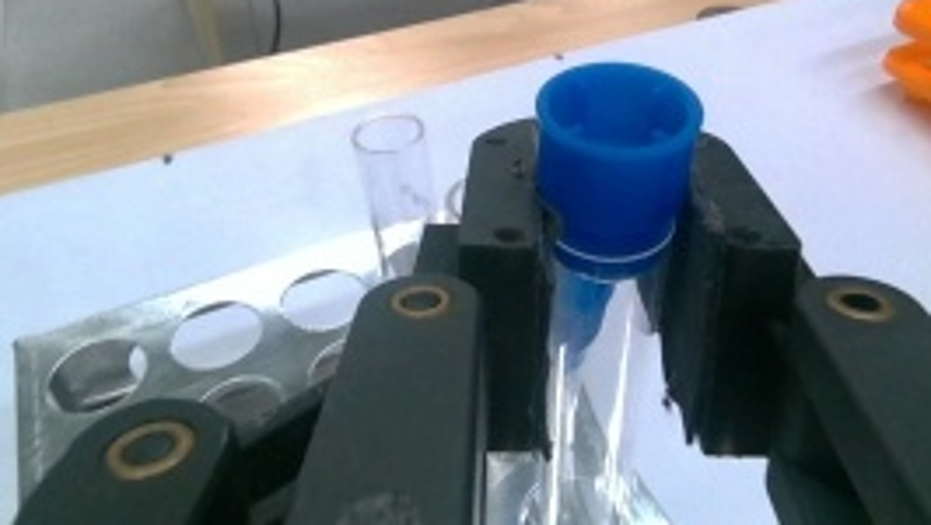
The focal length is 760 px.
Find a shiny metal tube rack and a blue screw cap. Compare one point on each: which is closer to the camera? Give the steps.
Shiny metal tube rack: pixel (103, 362), depth ≈ 15.4 cm
Blue screw cap: pixel (621, 162), depth ≈ 8.5 cm
Compare the depths: 8.5 < 15.4
Closer: blue screw cap
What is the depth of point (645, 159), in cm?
8.5
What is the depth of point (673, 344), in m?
0.092
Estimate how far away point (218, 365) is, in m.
0.154
